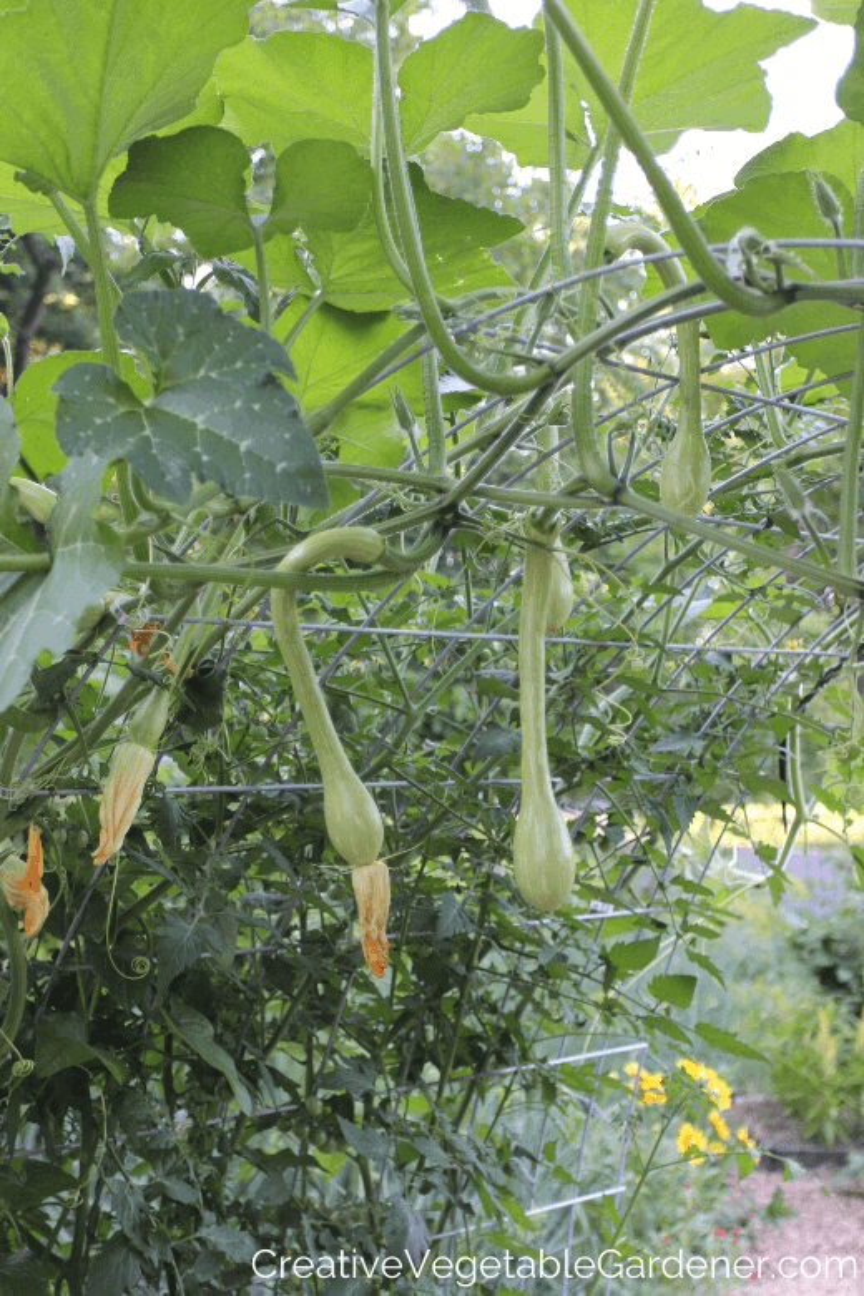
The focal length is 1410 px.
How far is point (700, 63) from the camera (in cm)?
107.1
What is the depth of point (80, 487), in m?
0.774
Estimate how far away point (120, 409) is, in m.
0.784
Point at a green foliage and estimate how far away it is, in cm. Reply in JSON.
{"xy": [193, 406], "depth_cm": 78.1}
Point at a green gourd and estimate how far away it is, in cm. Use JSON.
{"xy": [537, 796], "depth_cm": 94.9}
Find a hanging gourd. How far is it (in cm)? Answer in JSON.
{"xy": [328, 746], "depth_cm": 94.5}
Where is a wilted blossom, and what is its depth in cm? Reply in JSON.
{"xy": [130, 775], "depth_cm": 97.7}
